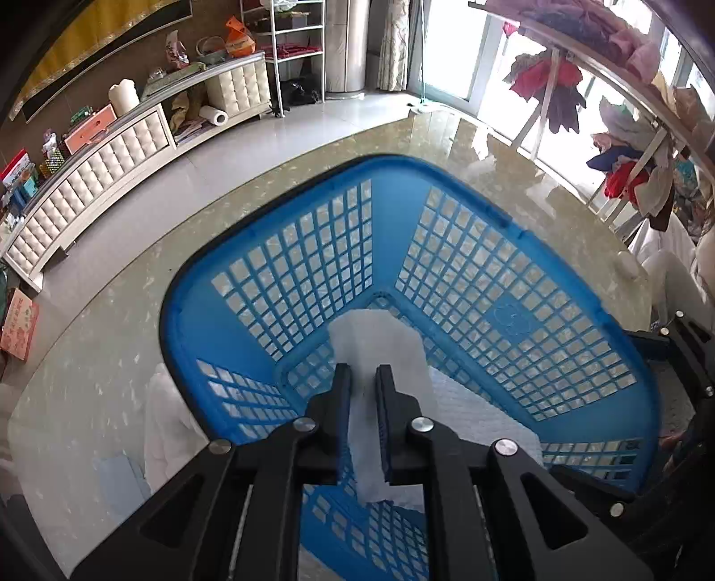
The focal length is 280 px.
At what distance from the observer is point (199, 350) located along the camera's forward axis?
10.7 cm

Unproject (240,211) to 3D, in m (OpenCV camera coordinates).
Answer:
(-0.148, -0.108, 0.301)

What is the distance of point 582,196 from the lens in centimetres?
119.8

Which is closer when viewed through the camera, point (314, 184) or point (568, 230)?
point (314, 184)

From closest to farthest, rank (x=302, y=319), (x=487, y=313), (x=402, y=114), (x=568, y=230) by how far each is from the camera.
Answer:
(x=487, y=313), (x=302, y=319), (x=568, y=230), (x=402, y=114)

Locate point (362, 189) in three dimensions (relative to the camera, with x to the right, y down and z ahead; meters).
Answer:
(0.001, -0.067, 0.156)

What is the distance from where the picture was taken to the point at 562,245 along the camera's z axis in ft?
1.04

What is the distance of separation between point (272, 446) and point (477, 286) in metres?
0.16

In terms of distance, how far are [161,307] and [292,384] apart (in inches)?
5.05

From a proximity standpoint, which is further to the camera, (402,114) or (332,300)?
(402,114)

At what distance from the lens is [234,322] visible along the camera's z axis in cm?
13.9

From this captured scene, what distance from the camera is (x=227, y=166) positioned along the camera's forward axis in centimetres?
101.1

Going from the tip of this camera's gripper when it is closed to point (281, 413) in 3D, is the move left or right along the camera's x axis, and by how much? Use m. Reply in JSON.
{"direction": "left", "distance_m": 0.050}

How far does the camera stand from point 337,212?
15.6cm

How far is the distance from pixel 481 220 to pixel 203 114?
1.60 metres

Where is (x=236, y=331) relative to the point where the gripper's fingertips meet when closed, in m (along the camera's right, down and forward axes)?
(-0.070, -0.017, 0.011)

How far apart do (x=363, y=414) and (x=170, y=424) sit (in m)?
0.17

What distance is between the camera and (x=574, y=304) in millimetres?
119

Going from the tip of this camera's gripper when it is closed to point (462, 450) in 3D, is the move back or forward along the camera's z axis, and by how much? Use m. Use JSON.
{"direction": "back", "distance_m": 0.064}

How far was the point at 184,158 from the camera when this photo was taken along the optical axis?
3.413ft

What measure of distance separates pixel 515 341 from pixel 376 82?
6.400 feet

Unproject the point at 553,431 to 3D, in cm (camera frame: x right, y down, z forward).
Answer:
(16.2, 11.1, 16.8)

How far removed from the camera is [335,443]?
0.226ft

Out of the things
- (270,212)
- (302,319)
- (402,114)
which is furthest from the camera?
(402,114)

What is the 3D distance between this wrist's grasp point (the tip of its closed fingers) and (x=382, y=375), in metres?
0.03

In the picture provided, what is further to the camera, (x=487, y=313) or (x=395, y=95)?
(x=395, y=95)

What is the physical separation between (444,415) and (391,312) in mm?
105
